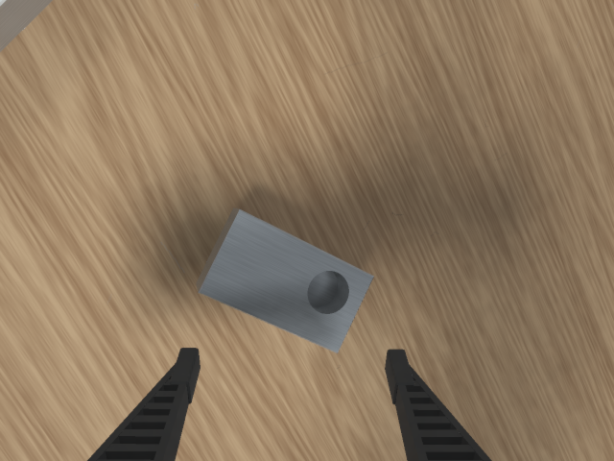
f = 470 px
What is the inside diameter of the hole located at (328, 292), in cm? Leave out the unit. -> 1.7
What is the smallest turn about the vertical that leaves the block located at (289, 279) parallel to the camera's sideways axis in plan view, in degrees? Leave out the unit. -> 27
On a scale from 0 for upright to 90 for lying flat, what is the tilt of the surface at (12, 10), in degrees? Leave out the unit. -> 0
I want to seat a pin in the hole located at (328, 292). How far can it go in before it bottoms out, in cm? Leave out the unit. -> 1.4
